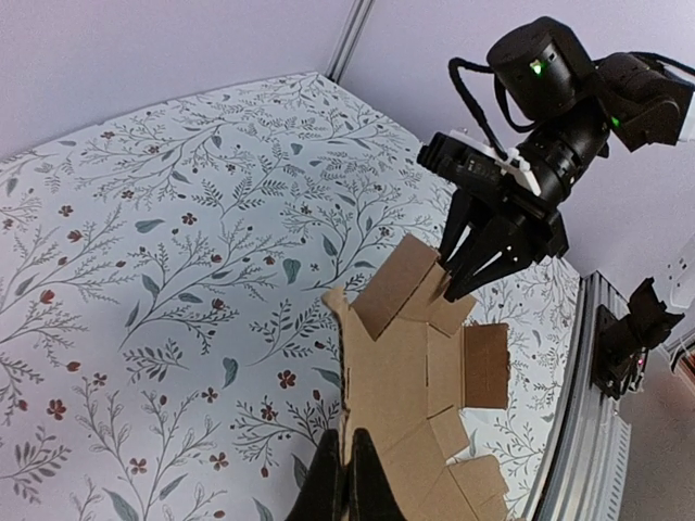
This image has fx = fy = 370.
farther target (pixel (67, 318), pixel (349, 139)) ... pixel (349, 139)
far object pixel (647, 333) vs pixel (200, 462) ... pixel (647, 333)
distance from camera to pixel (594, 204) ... 616 mm
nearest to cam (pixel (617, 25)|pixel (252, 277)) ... pixel (252, 277)
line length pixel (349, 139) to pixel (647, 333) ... 573 mm
